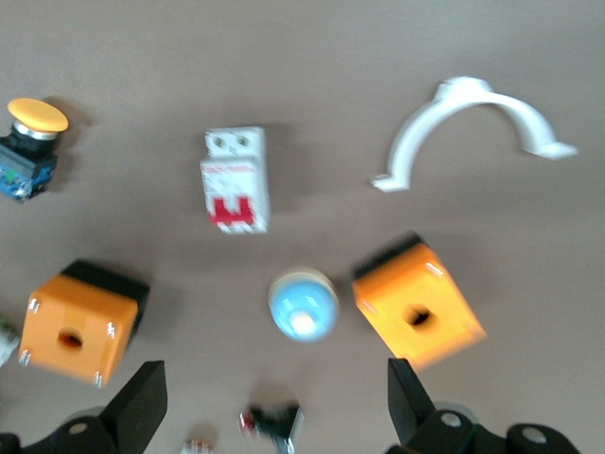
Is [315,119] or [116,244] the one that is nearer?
[315,119]

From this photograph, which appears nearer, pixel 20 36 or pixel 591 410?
pixel 20 36

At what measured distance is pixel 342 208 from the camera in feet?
1.11

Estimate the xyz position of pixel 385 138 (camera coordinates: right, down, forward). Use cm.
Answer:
(6.9, -7.4, 31.3)

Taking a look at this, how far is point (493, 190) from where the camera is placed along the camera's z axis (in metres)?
0.33

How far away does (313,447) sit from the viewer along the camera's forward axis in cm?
45.4

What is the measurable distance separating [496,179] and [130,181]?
0.32m

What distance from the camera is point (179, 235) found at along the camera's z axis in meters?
0.35

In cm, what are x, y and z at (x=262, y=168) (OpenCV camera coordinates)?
(-3.2, -4.8, 31.2)

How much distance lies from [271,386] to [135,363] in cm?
15.2

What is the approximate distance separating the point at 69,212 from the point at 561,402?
21.71 inches

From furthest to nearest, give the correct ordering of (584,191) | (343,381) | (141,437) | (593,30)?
(343,381) > (584,191) > (593,30) > (141,437)

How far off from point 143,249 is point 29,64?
17.5 cm

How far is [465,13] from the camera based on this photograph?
278 mm

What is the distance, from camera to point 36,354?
323 mm

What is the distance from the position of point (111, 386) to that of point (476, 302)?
407 mm

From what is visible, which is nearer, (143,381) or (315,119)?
(143,381)

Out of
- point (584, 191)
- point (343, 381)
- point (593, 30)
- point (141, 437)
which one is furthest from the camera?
point (343, 381)

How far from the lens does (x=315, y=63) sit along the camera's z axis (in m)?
0.29

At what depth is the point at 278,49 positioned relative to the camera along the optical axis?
0.29 meters

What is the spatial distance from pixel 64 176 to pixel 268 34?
0.22 metres

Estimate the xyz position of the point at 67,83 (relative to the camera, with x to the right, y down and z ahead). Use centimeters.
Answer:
(-19.0, -11.6, 30.3)

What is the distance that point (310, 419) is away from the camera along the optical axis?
436mm
